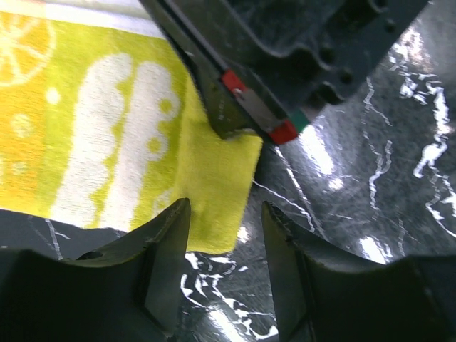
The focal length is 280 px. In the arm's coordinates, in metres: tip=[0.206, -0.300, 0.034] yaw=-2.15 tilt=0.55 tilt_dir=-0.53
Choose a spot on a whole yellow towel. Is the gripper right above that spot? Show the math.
Whole yellow towel: pixel (108, 139)
Where the gripper would land: (226, 203)
Error right in the image ≈ -0.065 m
Error up in the image ≈ 0.035 m
Image right, in the arm's axes = (cos(yaw), sin(yaw)) = (cos(-2.15), sin(-2.15)) = (-0.547, -0.837)
Image up, in the arm's axes = (-sin(yaw), cos(yaw)) = (0.837, -0.547)
Move = error right · image right + error up · image up = -0.065 · (-0.547, -0.837) + 0.035 · (0.837, -0.547) = (0.065, 0.035) m
Target = tip + move = (0.206, -0.300) + (0.065, 0.035) = (0.271, -0.265) m
Length of the move = √(0.065² + 0.035²) = 0.074 m
Lined up (within 0.02 m)? 0.074 ≥ 0.02, so no
